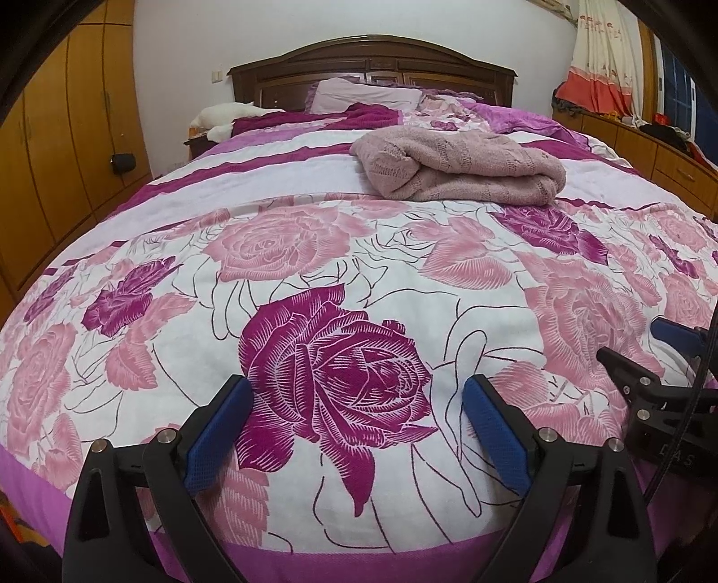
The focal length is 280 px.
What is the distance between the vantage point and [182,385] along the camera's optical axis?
100 millimetres

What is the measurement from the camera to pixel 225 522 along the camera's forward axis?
0.209 feet

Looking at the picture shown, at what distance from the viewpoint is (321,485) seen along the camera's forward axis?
0.077 m

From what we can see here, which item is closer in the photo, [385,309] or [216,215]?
[385,309]

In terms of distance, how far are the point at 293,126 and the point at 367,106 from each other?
39.8cm

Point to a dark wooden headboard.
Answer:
(372,58)

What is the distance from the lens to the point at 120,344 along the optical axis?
0.364 feet

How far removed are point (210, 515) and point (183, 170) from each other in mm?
817

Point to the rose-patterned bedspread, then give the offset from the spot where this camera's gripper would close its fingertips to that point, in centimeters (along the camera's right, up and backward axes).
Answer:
(313, 278), offset (-2.3, 4.7, -1.8)

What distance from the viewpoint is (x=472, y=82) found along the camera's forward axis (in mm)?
1363

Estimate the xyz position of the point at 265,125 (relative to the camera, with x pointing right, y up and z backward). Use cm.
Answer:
(-51.3, 97.2, -125.5)

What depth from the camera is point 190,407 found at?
0.093m

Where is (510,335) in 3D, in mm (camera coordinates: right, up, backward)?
(71, -16, -115)

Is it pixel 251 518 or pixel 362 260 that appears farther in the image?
pixel 362 260

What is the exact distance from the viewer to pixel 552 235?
188 millimetres

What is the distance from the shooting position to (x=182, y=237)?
21.0cm

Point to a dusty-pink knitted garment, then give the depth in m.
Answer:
(462, 172), 0.237 m

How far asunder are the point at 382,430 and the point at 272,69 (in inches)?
82.32

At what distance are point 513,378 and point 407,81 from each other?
1.984 metres

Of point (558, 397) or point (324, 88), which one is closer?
point (558, 397)
